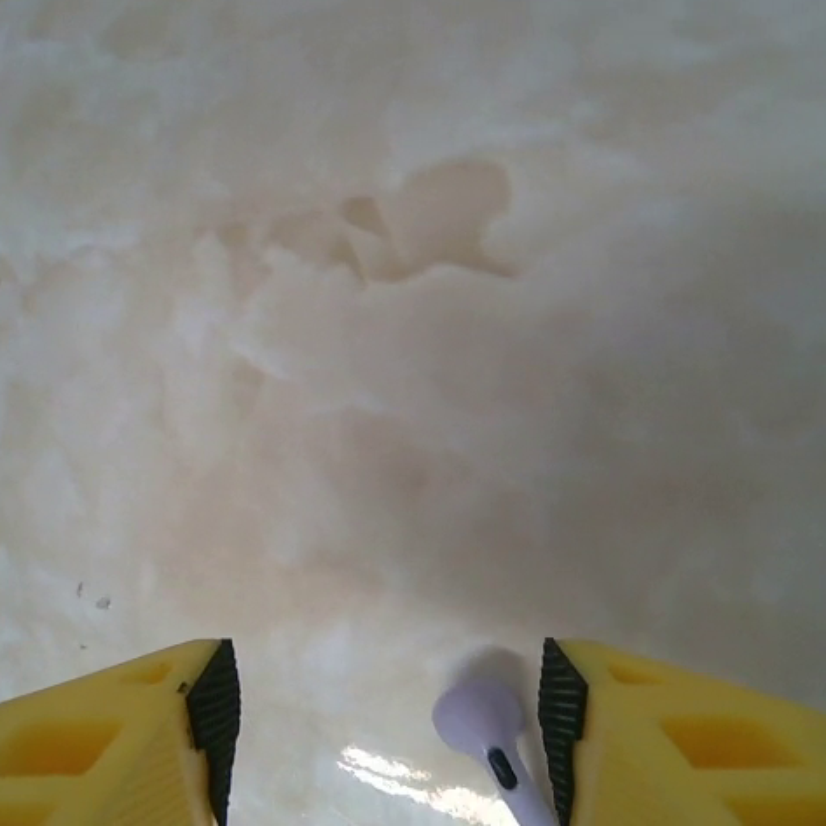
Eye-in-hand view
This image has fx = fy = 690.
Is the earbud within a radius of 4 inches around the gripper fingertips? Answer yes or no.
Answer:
yes
